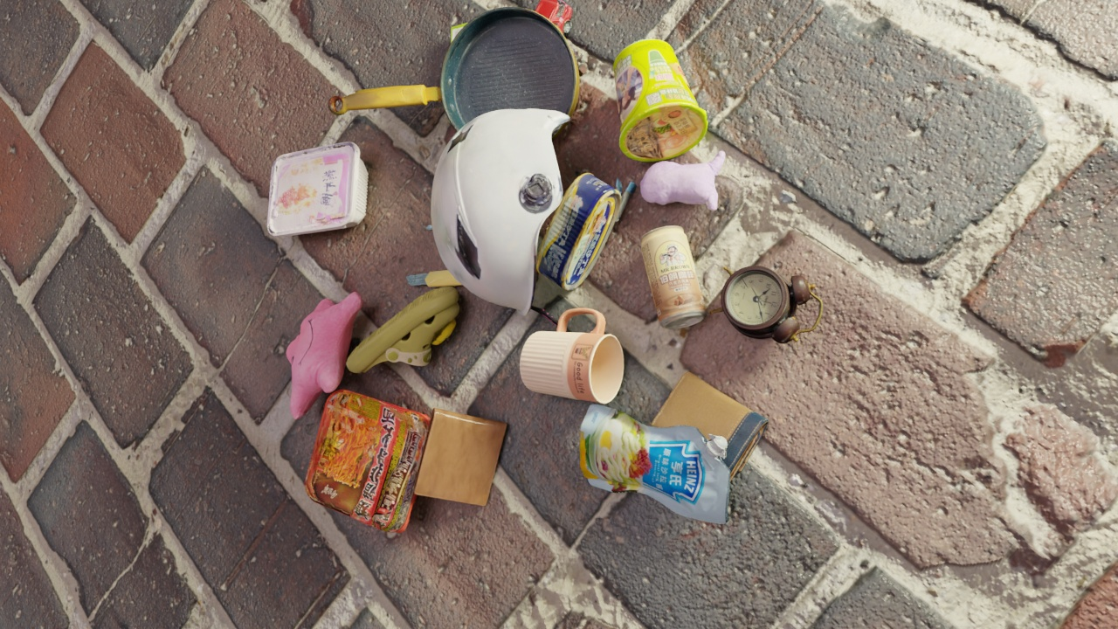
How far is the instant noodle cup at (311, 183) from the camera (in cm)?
125.6
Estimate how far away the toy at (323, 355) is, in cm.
119.0
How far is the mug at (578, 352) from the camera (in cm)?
100.0
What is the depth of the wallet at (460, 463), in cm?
105.2
